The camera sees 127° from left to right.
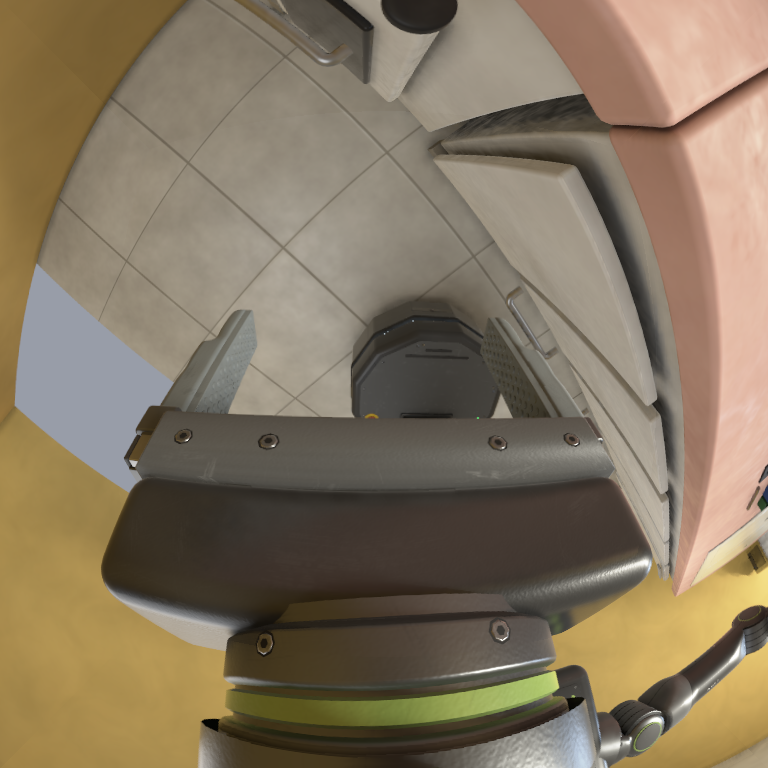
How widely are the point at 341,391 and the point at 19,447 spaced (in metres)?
2.16

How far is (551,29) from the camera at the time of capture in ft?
0.39

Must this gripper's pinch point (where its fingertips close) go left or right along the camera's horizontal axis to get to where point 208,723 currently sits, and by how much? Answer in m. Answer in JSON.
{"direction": "left", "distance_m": 0.026}

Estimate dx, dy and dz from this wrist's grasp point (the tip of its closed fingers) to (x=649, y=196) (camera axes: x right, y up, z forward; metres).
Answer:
(0.205, 0.115, 0.018)

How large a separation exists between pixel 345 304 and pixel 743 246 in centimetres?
113.0

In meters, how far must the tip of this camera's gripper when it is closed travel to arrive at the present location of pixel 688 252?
0.25

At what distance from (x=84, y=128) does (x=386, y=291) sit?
1.28 metres

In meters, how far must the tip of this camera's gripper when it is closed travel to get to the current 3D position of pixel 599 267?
0.32

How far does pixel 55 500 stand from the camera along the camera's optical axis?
53.90 inches

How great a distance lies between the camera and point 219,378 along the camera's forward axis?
0.374 feet

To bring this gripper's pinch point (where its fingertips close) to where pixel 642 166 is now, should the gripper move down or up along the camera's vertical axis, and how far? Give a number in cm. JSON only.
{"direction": "up", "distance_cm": 12.7}

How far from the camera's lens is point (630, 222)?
278 millimetres

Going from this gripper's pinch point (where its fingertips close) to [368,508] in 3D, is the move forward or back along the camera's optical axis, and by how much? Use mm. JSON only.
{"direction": "back", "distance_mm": 103}

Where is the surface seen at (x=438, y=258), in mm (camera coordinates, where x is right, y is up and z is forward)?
(182, 419, 1099)

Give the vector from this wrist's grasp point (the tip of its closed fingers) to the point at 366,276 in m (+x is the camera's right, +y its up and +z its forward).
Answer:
(-0.053, 0.335, 0.966)

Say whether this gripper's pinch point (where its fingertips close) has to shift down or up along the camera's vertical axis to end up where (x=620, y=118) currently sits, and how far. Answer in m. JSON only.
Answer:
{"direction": "up", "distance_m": 0.151}

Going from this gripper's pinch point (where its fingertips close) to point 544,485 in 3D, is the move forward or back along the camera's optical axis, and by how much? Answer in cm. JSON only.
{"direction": "back", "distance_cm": 9.6}

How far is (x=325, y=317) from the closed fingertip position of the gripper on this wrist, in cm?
109.1

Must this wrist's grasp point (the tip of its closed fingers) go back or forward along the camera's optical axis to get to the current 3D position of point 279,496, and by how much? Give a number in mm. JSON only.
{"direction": "back", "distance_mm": 102}

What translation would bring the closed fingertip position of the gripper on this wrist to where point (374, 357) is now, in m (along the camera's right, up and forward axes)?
(-0.022, 0.053, 0.862)
